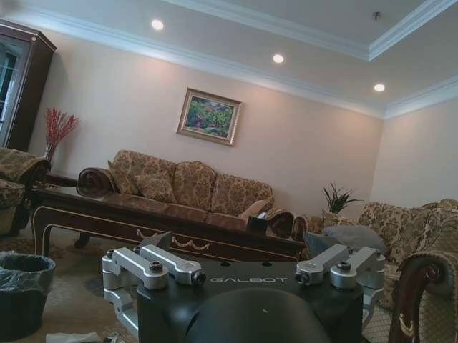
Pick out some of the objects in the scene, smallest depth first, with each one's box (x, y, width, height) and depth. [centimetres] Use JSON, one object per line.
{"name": "black trash can", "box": [0, 252, 55, 90], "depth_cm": 105.5}
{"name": "brown floral sofa", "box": [302, 199, 156, 144], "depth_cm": 137.9}
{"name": "brown floral cushion", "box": [379, 262, 22, 49], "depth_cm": 163.9}
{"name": "black tissue box", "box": [247, 217, 21, 17], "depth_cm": 198.8}
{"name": "brown floral armchair", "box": [0, 148, 49, 88], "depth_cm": 213.8}
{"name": "brown floral cushion", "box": [0, 148, 44, 34], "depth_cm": 216.9}
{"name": "gray pillow", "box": [323, 225, 63, 29], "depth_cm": 233.3}
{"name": "brown floral cushion", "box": [380, 205, 52, 59], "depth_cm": 234.7}
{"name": "brown floral cushion", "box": [323, 211, 33, 17], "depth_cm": 269.6}
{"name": "brown floral cushion", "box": [108, 161, 32, 34], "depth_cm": 299.8}
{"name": "dark wooden cabinet", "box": [0, 19, 56, 132], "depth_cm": 323.1}
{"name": "brown floral cushion", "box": [134, 174, 42, 29], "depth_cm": 324.9}
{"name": "brown floral cushion", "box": [113, 150, 62, 29], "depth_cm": 345.5}
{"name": "brown floral sofa", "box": [78, 150, 196, 80], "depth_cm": 352.0}
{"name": "red decorative branches", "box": [46, 108, 33, 53], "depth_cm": 352.6}
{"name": "brown floral cushion", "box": [172, 161, 45, 50], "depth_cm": 354.6}
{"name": "brown floral cushion", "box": [210, 174, 63, 42], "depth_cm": 355.8}
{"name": "green potted plant", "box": [323, 183, 38, 31], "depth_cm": 379.0}
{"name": "framed painting", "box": [177, 89, 64, 57], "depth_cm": 389.8}

